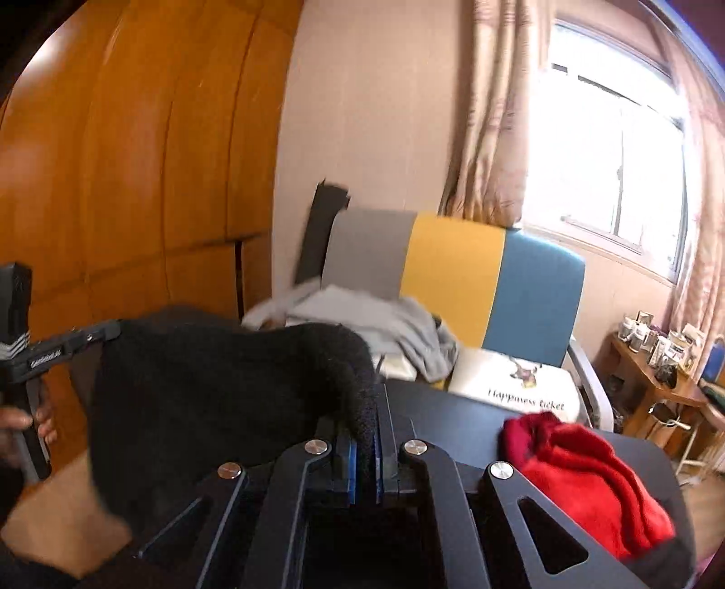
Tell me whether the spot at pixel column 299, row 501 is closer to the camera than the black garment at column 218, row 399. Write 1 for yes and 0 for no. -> 1
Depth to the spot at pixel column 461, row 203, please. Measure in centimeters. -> The camera is 115 centimeters from the spot at pixel column 461, row 203.
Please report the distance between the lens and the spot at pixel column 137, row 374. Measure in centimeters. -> Around 15 centimeters.
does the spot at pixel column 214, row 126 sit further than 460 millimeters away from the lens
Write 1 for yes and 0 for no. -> 1
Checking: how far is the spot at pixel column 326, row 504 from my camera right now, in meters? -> The spot at pixel column 326, row 504 sits about 0.07 meters away.
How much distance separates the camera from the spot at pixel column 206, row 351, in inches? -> The camera is 6 inches from the spot at pixel column 206, row 351.
